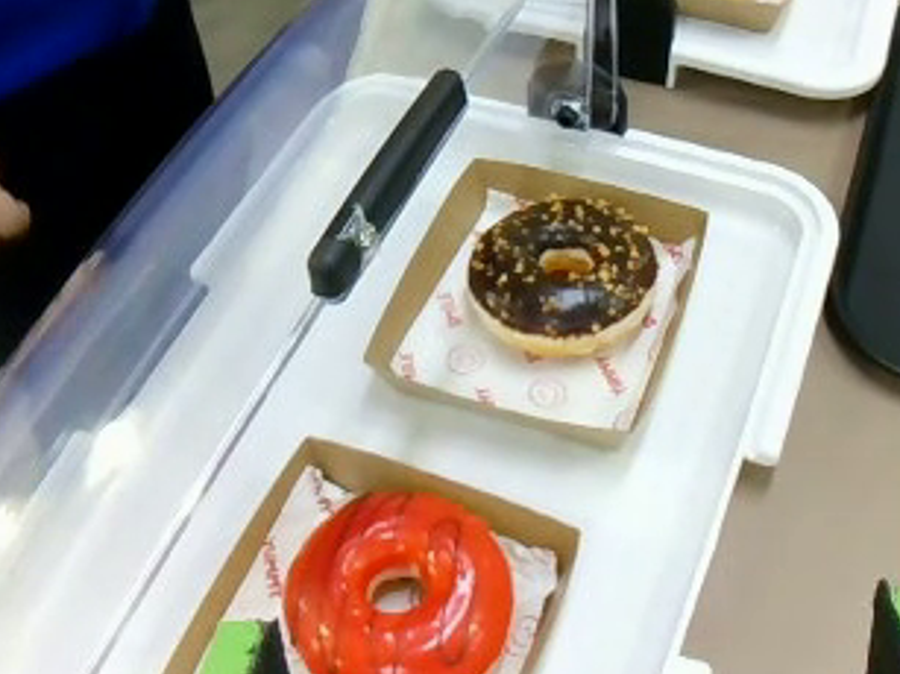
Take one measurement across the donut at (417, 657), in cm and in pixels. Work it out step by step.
Physical span: about 9.0 cm
Opposite edges: (285, 600), (511, 600)
Span in pixels = 511 - 285 = 226 px
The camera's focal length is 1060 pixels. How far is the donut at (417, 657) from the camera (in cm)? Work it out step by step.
Distance = focal length * physical span / span in pixels = 1060 * 9.0 / 226 = 42.2 cm
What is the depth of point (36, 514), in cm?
28.6
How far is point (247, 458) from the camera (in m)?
0.489
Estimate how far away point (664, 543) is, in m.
0.451
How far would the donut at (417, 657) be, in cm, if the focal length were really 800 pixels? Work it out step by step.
Distance = focal length * physical span / span in pixels = 800 * 9.0 / 226 = 31.9 cm
